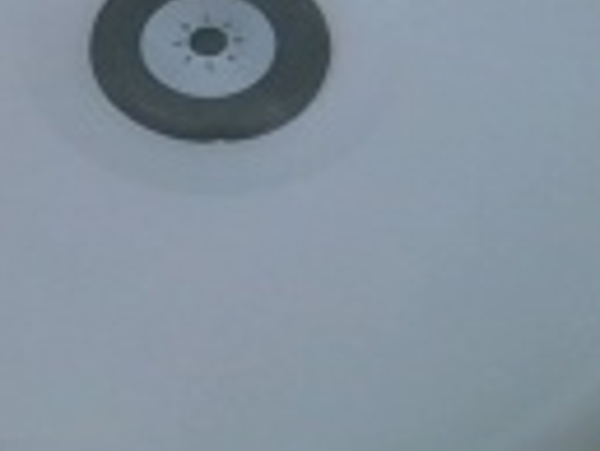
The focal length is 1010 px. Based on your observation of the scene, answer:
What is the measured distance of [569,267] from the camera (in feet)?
0.22

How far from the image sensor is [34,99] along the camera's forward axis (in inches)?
2.65

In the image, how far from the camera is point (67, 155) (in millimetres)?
65

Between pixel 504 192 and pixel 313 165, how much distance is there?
1.2cm

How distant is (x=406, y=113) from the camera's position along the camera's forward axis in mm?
70

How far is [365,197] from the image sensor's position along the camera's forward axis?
6.6 cm

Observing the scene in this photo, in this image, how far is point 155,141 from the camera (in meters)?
0.07

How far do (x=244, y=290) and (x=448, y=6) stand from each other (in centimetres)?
2.7

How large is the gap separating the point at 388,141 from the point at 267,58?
0.01 m

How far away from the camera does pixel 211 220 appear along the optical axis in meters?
0.06

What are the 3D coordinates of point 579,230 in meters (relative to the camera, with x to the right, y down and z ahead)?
(0.017, 0.000, 0.067)

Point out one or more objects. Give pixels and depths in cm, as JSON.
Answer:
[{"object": "white cup", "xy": [225, 220], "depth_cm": 6.4}]

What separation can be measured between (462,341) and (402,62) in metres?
0.02

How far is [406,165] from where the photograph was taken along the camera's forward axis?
0.223 ft

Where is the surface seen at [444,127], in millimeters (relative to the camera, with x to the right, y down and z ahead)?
(9, -7, 69)
